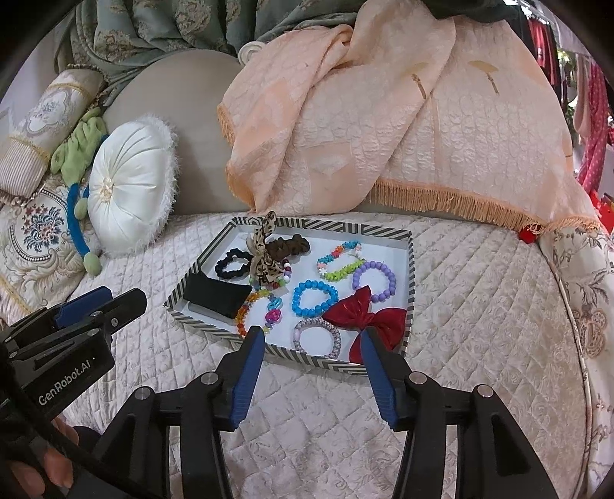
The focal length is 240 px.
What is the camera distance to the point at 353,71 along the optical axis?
0.337 m

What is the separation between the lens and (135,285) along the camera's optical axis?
40.6cm

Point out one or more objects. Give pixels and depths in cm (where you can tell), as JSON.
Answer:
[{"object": "blue bead bracelet", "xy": [297, 299]}, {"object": "striped tray", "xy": [326, 223], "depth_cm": 38.4}, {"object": "red bow", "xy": [368, 315], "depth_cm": 26.3}]

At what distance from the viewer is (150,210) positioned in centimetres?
44.8

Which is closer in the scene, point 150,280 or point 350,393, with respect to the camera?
point 350,393

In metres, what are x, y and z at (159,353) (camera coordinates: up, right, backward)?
(-0.119, -0.221, -0.285)

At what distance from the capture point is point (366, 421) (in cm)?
20.0

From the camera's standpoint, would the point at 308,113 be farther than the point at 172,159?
No

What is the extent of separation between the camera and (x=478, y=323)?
251 millimetres

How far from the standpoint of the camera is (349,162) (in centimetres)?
38.0

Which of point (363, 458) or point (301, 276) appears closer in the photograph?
point (363, 458)

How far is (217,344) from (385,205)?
0.381m

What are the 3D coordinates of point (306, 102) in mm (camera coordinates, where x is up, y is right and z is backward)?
(324, -5, -367)

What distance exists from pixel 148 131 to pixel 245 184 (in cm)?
31.2

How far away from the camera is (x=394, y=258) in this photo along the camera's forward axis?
352 millimetres

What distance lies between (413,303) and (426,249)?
15.3 cm

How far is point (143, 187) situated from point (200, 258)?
26.6 cm

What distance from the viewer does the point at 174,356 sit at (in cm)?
28.2
